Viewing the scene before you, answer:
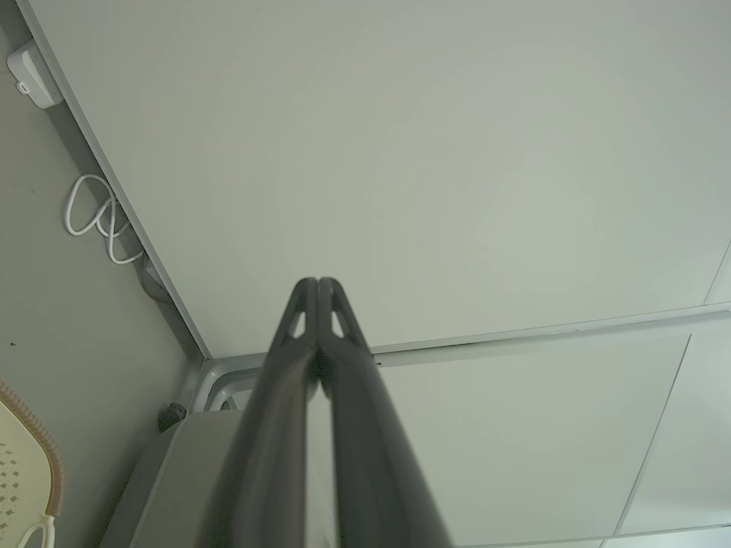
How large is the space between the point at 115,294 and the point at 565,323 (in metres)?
0.988

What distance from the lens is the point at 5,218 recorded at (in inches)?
19.31

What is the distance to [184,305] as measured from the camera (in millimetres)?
827

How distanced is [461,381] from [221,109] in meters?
0.841

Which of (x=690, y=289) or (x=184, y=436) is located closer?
(x=184, y=436)

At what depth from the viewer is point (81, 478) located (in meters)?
0.567

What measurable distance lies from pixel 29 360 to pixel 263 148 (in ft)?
1.634

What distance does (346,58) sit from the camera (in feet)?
1.850

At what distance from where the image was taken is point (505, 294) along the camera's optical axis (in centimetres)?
84.6

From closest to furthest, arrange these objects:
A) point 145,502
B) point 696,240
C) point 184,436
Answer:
point 145,502 → point 184,436 → point 696,240

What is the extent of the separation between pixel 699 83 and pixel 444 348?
2.247 feet

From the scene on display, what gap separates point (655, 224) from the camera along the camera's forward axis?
763 mm

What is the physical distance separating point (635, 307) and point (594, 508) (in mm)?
915

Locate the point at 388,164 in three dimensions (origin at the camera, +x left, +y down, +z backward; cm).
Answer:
(-4.1, -19.6, -66.6)

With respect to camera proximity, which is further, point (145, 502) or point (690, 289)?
point (690, 289)

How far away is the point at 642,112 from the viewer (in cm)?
63.6

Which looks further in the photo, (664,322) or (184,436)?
(664,322)

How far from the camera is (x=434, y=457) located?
1182mm

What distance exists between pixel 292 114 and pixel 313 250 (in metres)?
0.269

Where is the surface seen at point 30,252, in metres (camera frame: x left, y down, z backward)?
(0.528, -0.033, -0.526)

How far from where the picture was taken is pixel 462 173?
684 millimetres

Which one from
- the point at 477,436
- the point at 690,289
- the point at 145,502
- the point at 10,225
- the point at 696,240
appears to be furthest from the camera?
the point at 477,436

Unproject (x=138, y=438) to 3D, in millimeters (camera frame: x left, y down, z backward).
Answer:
(462, 337, -717)
